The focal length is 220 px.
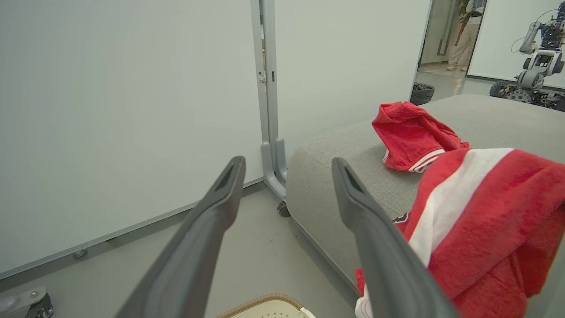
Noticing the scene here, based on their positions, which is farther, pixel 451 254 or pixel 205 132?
pixel 205 132

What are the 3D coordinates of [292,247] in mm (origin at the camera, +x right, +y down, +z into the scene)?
(34, 313, 702)

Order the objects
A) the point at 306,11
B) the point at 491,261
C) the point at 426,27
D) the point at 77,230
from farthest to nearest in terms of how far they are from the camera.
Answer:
the point at 426,27
the point at 306,11
the point at 77,230
the point at 491,261

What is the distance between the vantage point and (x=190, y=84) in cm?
64.1

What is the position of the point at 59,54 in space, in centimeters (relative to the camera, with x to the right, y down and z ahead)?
(-50.7, -22.0, 45.8)

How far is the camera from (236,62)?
691mm

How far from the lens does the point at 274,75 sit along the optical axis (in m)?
0.779

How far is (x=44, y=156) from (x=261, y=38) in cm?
68.4

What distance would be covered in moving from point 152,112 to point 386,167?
632 millimetres

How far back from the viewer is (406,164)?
0.406 meters

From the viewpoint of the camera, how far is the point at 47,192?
53.8 cm

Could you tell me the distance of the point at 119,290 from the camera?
1.921 ft

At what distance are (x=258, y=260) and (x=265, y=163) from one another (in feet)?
1.213

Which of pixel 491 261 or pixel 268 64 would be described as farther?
pixel 268 64

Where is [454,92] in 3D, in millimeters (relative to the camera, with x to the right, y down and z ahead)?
(2070, -717, 2530)

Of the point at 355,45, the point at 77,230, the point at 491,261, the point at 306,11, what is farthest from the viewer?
the point at 355,45

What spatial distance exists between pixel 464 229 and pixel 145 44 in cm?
70.7

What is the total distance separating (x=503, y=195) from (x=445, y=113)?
719mm

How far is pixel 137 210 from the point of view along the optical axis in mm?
690

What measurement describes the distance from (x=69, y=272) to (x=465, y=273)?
972mm

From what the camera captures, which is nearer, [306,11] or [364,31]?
[306,11]

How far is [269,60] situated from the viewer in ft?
2.463

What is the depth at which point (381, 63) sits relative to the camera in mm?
1070
